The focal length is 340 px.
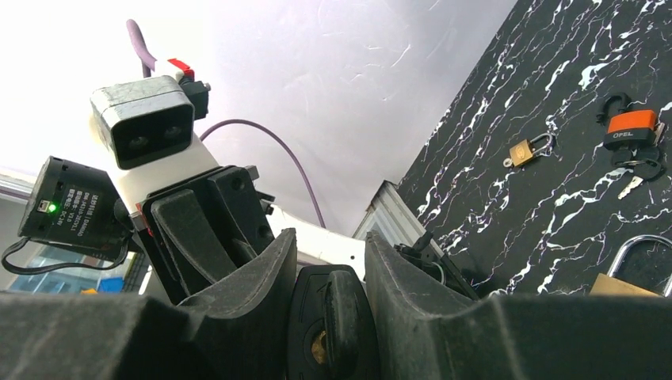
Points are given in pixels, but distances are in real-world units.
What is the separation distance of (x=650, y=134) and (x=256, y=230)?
459 mm

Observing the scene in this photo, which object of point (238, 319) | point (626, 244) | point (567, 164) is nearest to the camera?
point (238, 319)

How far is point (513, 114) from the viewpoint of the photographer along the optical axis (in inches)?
23.34

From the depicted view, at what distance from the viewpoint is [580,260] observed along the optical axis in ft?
1.389

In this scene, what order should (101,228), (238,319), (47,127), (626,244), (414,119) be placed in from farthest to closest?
(414,119) > (47,127) > (626,244) > (101,228) > (238,319)

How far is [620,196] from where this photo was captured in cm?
40.9

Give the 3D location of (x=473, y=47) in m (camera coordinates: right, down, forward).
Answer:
(0.292, -0.311, 0.729)

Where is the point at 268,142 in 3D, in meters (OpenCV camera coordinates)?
(-0.149, -0.112, 0.748)

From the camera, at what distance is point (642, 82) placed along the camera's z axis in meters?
0.432

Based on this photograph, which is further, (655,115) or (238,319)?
(655,115)

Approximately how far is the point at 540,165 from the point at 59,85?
32.17 inches

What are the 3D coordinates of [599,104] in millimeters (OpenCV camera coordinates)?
(362, -122, 468)

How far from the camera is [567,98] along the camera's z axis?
0.515 meters

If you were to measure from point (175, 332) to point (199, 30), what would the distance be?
2.267 ft

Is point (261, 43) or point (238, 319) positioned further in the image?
point (261, 43)

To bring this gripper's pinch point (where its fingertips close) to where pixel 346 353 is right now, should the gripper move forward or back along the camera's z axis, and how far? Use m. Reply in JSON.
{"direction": "back", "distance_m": 0.053}

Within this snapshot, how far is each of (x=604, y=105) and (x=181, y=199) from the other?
21.16 inches

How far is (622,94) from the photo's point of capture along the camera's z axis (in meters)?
0.445

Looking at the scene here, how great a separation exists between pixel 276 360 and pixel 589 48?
629mm

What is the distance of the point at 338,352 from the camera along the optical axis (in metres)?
0.098

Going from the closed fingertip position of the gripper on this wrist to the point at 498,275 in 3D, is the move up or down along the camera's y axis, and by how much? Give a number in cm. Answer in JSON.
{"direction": "down", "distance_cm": 10.5}

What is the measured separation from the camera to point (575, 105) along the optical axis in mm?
498

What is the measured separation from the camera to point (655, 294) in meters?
0.343

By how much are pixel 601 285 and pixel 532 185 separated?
0.177 meters

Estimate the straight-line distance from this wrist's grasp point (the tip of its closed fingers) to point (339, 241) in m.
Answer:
0.399

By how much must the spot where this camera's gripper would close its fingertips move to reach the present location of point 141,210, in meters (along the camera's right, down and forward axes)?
(-0.096, -0.008, 0.033)

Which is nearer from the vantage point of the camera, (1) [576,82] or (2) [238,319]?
(2) [238,319]
